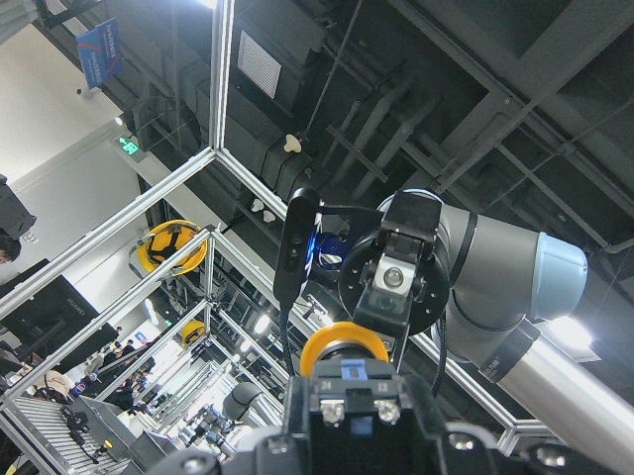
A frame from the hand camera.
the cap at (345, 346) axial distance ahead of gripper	31 millimetres
